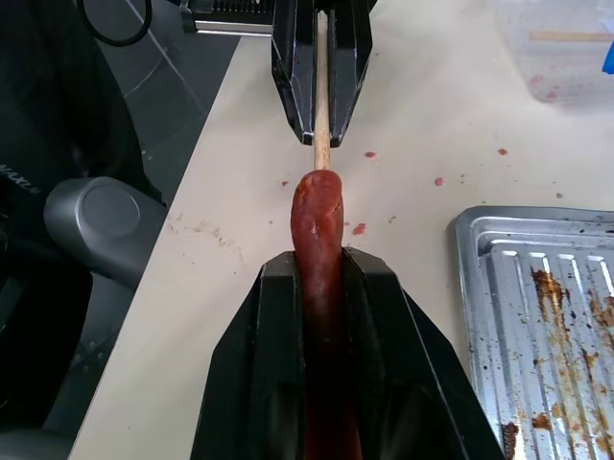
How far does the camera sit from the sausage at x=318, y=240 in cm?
8.9

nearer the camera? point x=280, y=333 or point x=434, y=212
point x=280, y=333

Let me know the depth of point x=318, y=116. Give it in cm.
11.6

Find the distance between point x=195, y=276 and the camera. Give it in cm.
19.7

